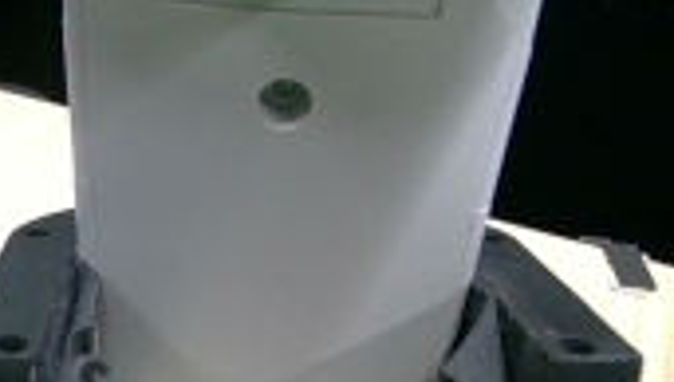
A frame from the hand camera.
* **the white lamp post at column 277, row 360 z-depth:** 3.4 inches
* **lens-to-point at column 183, row 297 distance:** 3.2 inches
* **Distance (the white lamp post at column 277, row 360, the point at column 656, row 139):** 43.2 inches
* **the point at column 656, row 139 range from camera:** 43.8 inches
* **d(the point at column 183, row 234, the point at column 384, row 301):** 0.8 inches
* **range to the point at column 183, row 234:** 3.1 inches
